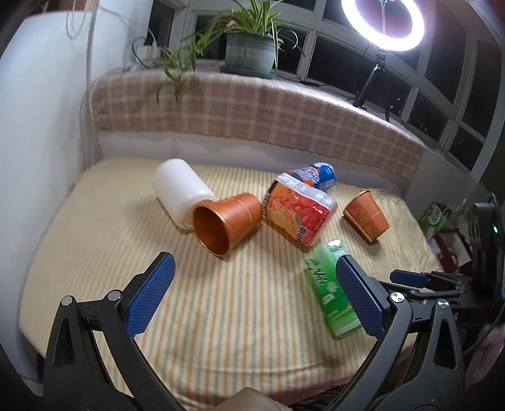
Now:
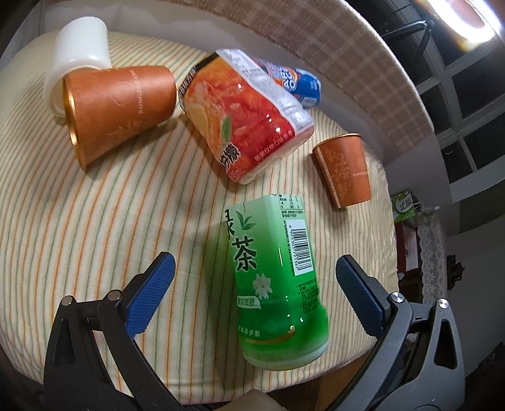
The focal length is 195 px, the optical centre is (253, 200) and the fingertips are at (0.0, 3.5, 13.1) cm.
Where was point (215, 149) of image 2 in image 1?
[293, 231]
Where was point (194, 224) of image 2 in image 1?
[292, 273]
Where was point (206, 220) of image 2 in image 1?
[298, 269]
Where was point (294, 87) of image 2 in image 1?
[318, 179]
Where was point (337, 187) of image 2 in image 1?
[365, 229]
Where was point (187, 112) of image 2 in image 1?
[269, 216]
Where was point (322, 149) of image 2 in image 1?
[347, 210]
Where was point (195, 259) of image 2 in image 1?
[297, 289]
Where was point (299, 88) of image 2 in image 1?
[321, 178]
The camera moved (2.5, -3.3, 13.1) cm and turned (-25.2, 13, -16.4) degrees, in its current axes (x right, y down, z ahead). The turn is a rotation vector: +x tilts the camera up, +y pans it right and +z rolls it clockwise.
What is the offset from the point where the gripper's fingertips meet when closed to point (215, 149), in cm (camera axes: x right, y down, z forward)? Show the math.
In image 1: (293, 231)
Lens distortion: small
With the camera's turn undone = (293, 231) rotated by (25.2, -13, 16.4) degrees = (251, 148)
Disparity in x = 251 - 215 = 36 px
Pixels from centre = 251 - 253 = -2 px
Depth = (focal length * move right - pixels from centre * move ahead) / disparity = (195 * 2.5 - (-2) * 13.1) / 36 = (487.5 - (-26.2)) / 36 = 513.7 / 36 = 14.3 cm
Right of the camera ~ -2.9 cm
Down from the camera ~ -3.9 cm
From the fingertips = (right, down, depth) - fingertips = (-2.9, -3.9, 14.3) - (0.0, 3.5, 13.1) = (-2.9, -7.4, 1.2) cm
Between the fingers? no
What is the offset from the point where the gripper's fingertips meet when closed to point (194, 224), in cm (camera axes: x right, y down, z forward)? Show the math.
In image 1: (292, 273)
Lens distortion: too large to triangulate
Depth ~ 14.4 cm
Right of the camera ~ -4.6 cm
Down from the camera ~ 1.8 cm
From the fingertips = (right, down, depth) - fingertips = (-4.6, 1.8, 14.4) - (0.0, 3.5, 13.1) = (-4.6, -1.7, 1.3) cm
Between the fingers? no
